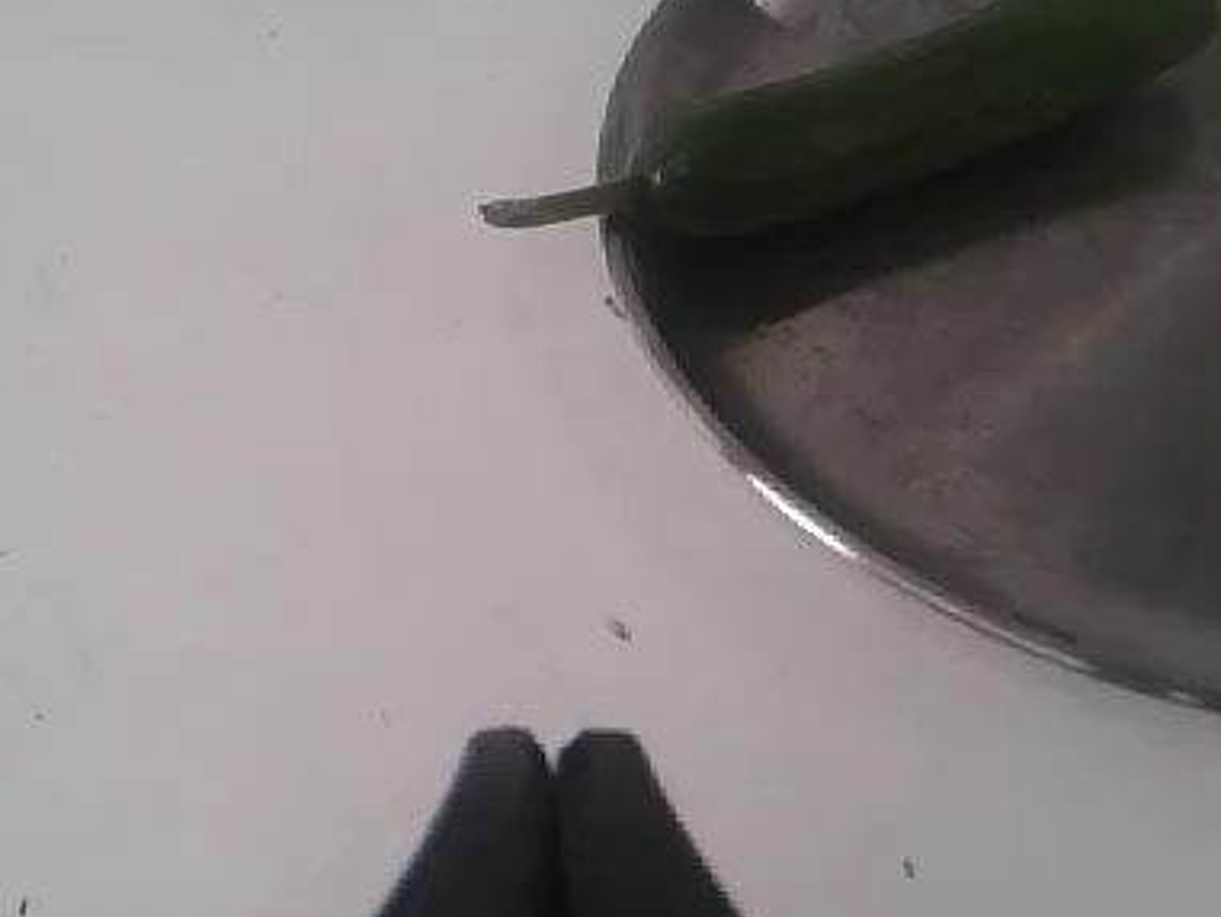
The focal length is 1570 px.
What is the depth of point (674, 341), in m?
0.285
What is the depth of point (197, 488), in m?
0.277
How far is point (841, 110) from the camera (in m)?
0.284
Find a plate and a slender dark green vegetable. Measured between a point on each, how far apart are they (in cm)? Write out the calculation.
Plate: at (1184, 392), depth ≈ 26.9 cm
Slender dark green vegetable: at (783, 152), depth ≈ 28.0 cm
Gap in the image plane ≈ 7.9 cm
Depth gap = 28.0 - 26.9 = 1.1 cm
Total distance = sqrt(gap in the image plane^2 + depth gap^2) = sqrt(7.9^2 + 1.1^2) = 8.0 cm
